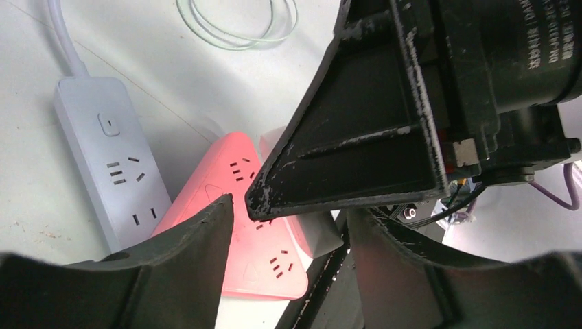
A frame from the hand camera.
Horizontal side of the fingertips where the white square plug adaptor appears: left
Direction to move the gripper sideways, toward the coral triangular power strip: left.
Vertical direction in the photo, the white square plug adaptor to the coral triangular power strip: down.
